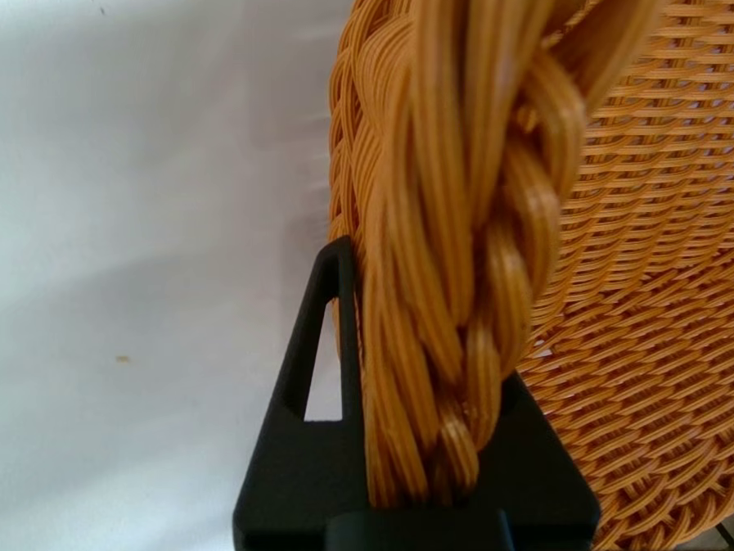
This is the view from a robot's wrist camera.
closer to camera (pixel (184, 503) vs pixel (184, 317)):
Pixel (184, 317).
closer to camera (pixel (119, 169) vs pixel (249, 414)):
Pixel (119, 169).
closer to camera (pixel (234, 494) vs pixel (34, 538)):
Pixel (34, 538).
